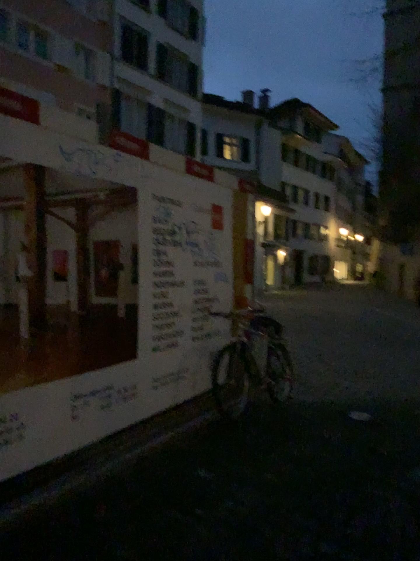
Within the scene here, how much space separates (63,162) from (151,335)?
1.49m

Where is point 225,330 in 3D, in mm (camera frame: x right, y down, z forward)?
(162, 564, 4633)

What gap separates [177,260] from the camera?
398cm

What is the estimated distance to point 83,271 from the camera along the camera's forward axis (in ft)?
9.86

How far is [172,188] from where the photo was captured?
387 centimetres

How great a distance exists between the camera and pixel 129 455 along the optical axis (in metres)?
3.17

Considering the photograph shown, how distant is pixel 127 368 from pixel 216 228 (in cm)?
169

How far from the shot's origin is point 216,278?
448cm

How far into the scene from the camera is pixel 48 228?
279 centimetres

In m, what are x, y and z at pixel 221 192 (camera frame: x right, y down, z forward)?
(0.11, -0.79, 4.48)

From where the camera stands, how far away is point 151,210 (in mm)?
3664

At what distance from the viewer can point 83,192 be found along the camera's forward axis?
3055 millimetres

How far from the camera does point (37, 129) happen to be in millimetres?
2719

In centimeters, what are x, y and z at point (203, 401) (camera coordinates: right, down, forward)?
(-5, 119, 437)

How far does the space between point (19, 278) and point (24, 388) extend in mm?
625

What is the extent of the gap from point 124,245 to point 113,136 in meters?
0.80
